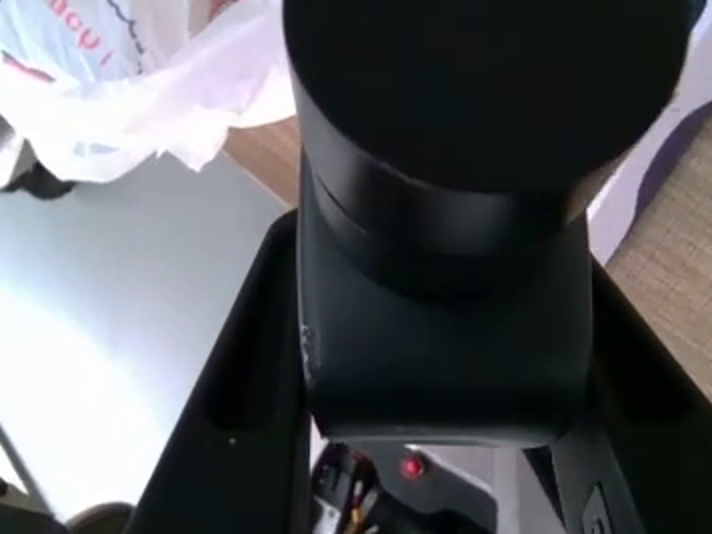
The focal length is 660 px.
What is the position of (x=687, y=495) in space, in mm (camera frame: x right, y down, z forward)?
(38, 26, 75)

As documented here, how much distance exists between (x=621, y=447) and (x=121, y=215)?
5.532ft

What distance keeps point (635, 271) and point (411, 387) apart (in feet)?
0.69

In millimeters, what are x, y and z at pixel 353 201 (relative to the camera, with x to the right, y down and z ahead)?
(0, -7, 66)

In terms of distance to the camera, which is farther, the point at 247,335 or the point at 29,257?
the point at 29,257

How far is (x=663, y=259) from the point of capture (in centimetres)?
26.0

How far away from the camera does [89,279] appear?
1746mm

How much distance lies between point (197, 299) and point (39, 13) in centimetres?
114.4

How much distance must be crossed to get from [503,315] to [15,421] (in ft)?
7.45

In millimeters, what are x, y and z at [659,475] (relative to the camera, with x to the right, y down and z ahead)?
(36, 25, 77)

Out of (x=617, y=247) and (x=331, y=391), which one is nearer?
(x=331, y=391)

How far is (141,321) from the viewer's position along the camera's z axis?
1.61 meters

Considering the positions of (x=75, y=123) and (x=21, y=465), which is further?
(x=21, y=465)

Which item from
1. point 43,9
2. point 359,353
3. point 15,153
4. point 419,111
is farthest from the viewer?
point 15,153

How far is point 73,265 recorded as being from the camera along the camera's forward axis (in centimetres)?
179.1

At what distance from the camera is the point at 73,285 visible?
1795 mm

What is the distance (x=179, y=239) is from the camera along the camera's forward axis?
1507mm

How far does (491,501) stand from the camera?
2.797 ft

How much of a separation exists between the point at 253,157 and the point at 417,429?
311 mm

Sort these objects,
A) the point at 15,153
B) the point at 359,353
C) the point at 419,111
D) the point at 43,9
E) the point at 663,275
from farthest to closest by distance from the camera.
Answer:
the point at 15,153 > the point at 43,9 > the point at 663,275 > the point at 359,353 > the point at 419,111

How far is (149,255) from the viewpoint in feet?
5.19

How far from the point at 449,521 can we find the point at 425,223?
91.7 centimetres

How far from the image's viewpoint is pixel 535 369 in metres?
0.08
